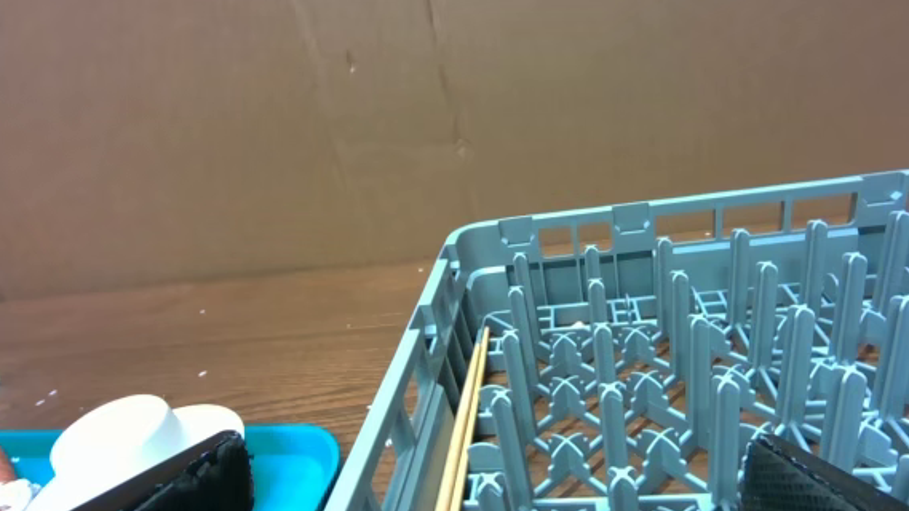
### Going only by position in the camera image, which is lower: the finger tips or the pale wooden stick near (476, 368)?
In the camera image, the finger tips appear lower than the pale wooden stick near (476, 368).

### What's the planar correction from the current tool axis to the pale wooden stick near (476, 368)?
Move the gripper 1.5 cm left and 15.0 cm down.

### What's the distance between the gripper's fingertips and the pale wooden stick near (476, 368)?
Estimated at 28.6 cm.

